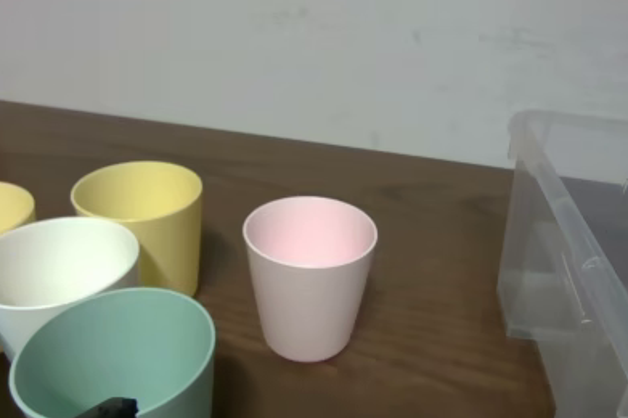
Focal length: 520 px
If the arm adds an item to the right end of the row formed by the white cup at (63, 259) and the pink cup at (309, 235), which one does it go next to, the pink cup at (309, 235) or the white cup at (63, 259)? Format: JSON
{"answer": "the pink cup"}
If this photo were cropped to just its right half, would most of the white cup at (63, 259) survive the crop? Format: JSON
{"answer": "no"}
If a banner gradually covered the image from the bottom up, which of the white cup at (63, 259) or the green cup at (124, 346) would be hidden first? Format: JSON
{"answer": "the green cup"}
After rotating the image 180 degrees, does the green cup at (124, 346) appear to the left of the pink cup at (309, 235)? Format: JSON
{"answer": "no"}
